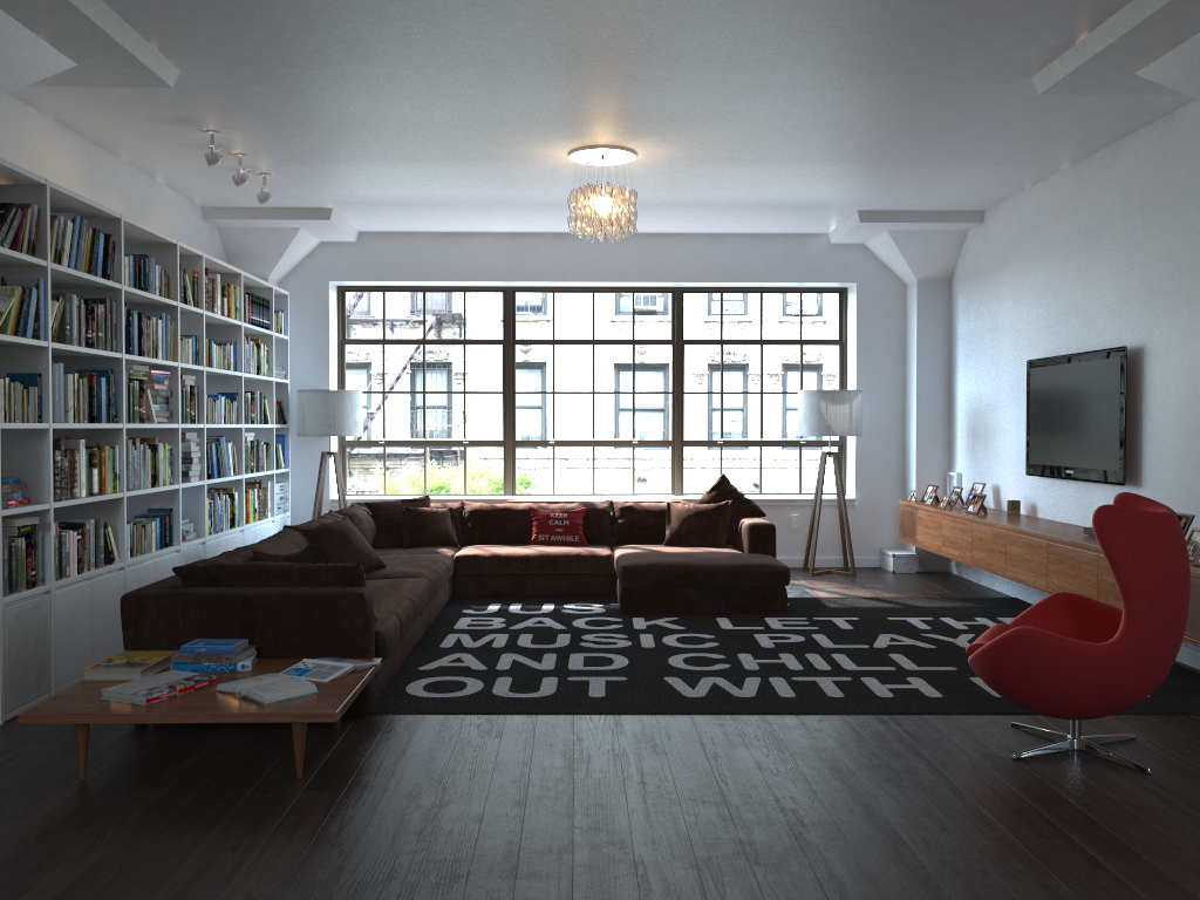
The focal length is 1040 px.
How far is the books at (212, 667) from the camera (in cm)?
431.9
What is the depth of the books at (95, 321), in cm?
551.9
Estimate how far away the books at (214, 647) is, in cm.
431.9
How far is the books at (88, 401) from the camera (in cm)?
536.5
